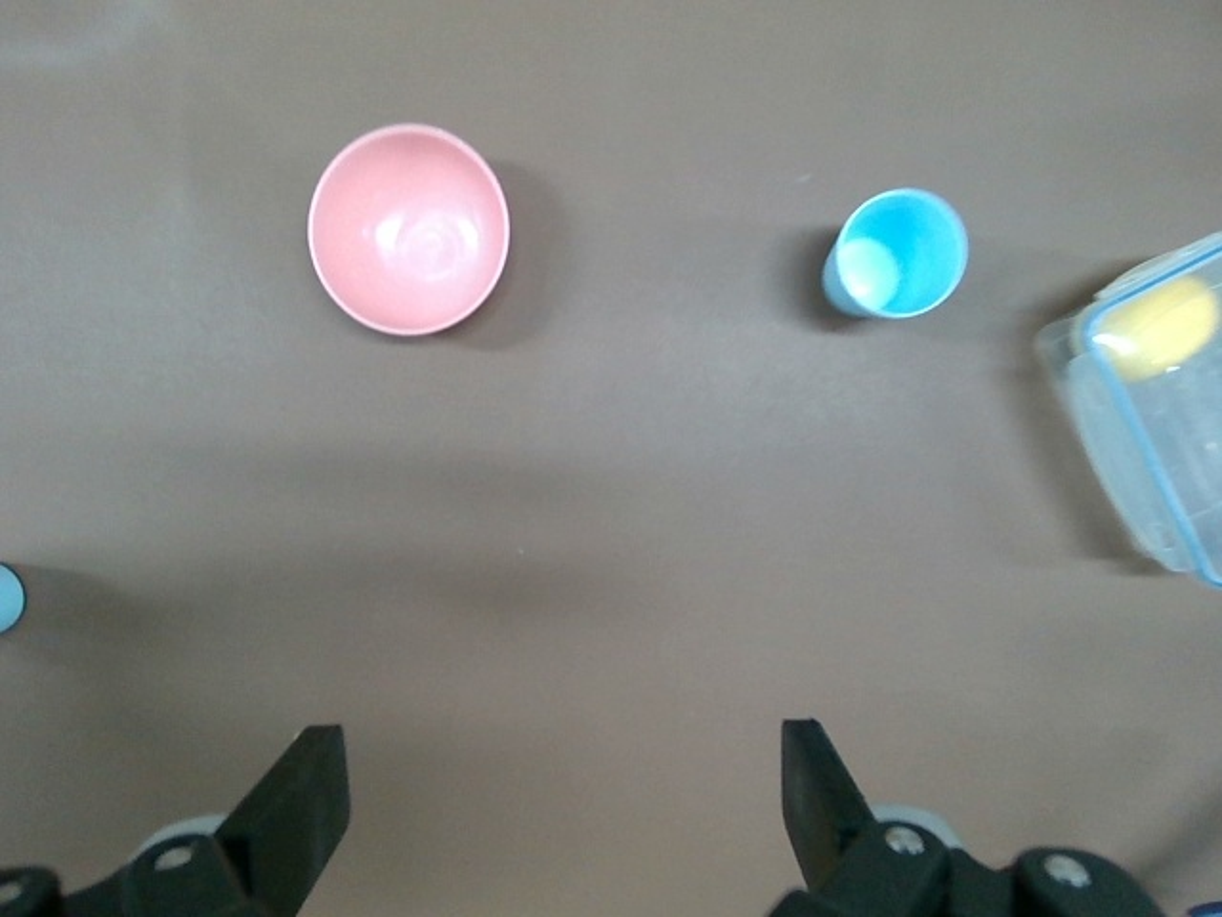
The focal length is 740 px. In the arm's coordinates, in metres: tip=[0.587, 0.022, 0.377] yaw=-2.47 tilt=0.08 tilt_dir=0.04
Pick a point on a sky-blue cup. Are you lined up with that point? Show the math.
Sky-blue cup: pixel (898, 258)
Where the gripper would land: (629, 506)
Offset right in the image: about 0.189 m
Offset up in the image: about 0.173 m
Image right, in the arm's axes = (cos(yaw), sin(yaw)) = (cos(-2.47), sin(-2.47)) = (-0.783, -0.622)
Image up, in the arm's axes = (-sin(yaw), cos(yaw)) = (0.622, -0.783)
Move = offset right * image right + offset up * image up = 0.189 * (-0.783, -0.622) + 0.173 * (0.622, -0.783) = (-0.040, -0.253) m
Goal = tip + move = (0.587, 0.022) + (-0.040, -0.253) = (0.547, -0.231) m
Distance to move = sqrt((-0.040)^2 + (-0.253)^2) = 0.256 m
Lined up (within 0.02 m)? 0.256 >= 0.02, so no
